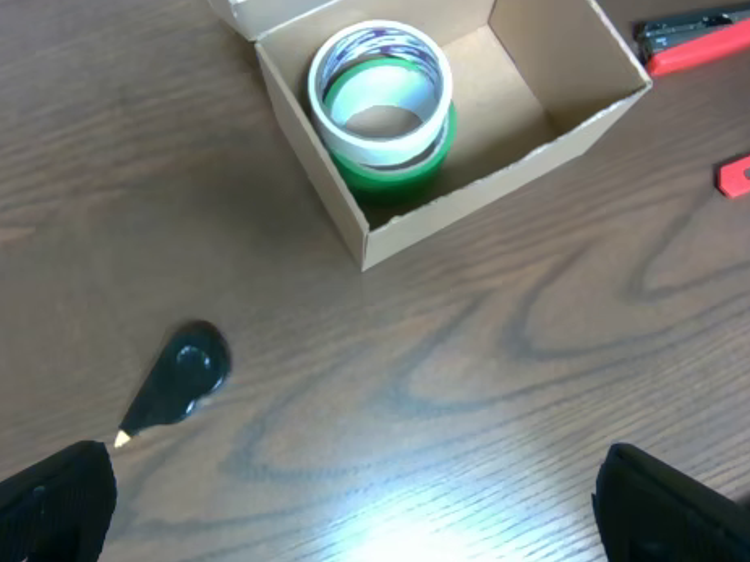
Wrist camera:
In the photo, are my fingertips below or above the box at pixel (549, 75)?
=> below
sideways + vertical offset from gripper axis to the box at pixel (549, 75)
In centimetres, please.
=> right: 14.4 centimetres, then up: 4.4 centimetres
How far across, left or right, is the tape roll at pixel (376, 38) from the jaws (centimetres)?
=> right: 1.7 centimetres
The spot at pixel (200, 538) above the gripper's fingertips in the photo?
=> no
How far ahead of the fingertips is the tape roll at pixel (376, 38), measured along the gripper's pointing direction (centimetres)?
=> 30.0 centimetres
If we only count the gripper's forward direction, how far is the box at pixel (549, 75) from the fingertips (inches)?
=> 13.2 inches
